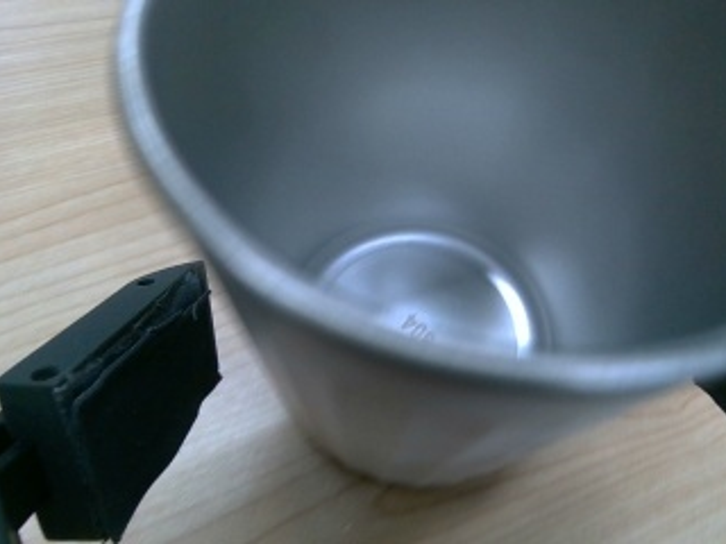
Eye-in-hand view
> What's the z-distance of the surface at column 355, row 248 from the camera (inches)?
4.9
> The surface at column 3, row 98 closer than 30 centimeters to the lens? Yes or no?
yes
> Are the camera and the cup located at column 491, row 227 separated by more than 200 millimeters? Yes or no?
no
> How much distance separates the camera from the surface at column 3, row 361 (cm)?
14.1
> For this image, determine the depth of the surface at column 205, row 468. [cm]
12.6
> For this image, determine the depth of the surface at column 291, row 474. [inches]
4.9
